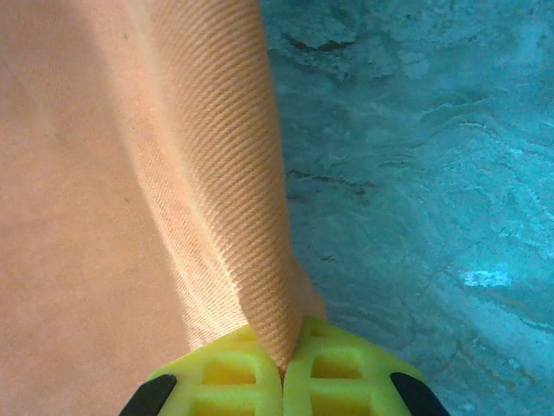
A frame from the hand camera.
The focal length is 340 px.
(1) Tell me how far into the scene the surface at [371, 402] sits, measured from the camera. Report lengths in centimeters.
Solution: 6 cm
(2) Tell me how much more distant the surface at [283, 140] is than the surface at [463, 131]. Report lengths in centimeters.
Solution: 4 cm
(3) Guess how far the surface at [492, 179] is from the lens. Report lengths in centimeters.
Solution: 16 cm
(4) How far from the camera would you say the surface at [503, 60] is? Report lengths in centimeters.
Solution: 15 cm
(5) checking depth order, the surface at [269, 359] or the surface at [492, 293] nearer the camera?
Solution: The surface at [269, 359]
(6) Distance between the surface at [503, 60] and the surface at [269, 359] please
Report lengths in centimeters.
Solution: 16 cm
